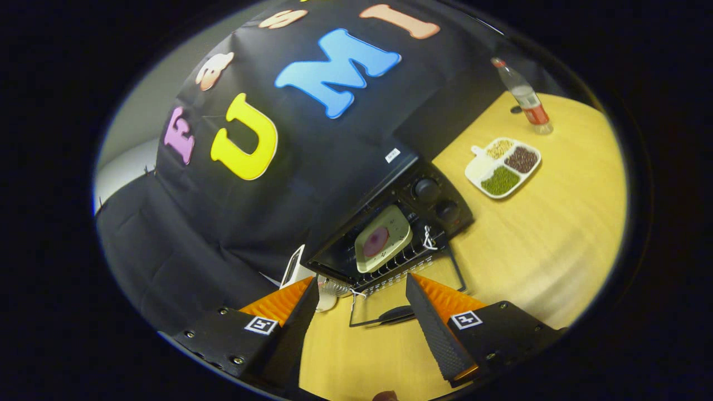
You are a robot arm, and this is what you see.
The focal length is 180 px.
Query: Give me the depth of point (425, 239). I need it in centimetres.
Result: 29.1
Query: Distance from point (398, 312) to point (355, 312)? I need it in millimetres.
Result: 178
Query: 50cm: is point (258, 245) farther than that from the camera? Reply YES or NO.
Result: YES.
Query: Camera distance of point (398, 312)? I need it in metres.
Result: 0.236
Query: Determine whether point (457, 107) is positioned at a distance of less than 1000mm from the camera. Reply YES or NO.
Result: YES.
